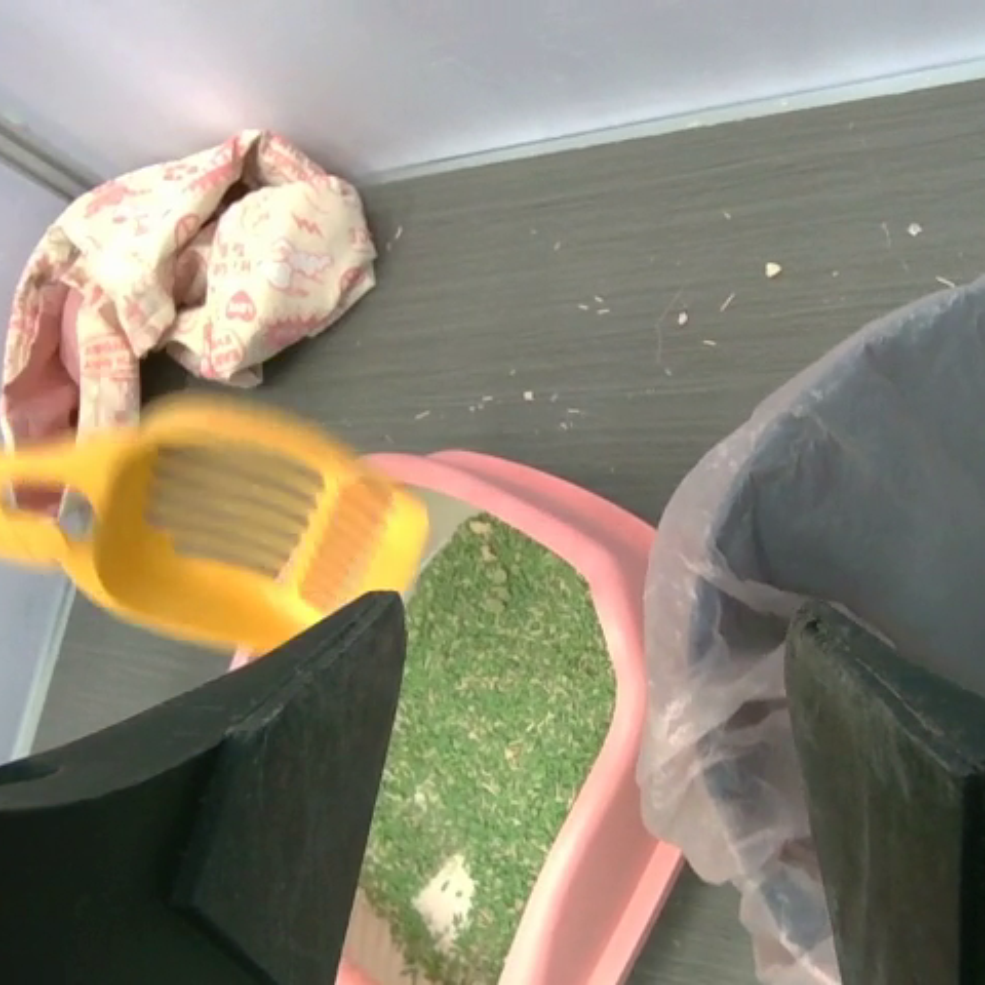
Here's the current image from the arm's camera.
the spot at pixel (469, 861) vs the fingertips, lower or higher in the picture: lower
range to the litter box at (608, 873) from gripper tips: 29 centimeters
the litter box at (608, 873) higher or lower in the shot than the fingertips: lower
